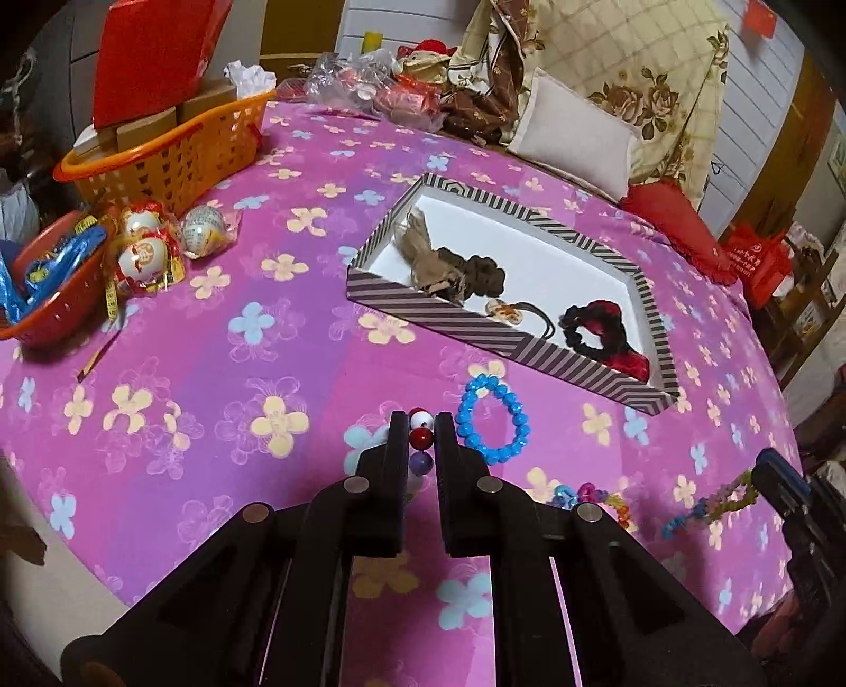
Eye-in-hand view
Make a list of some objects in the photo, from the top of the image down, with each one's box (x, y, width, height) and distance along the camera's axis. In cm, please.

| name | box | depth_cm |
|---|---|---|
| white pillow | [508, 68, 134, 134] | 74.8 |
| striped shallow box | [347, 174, 332, 241] | 25.3 |
| wrapped toy egg | [180, 205, 52, 54] | 23.9 |
| brown hair scrunchie | [437, 247, 68, 52] | 29.6 |
| blue bead bracelet | [455, 374, 76, 92] | 21.1 |

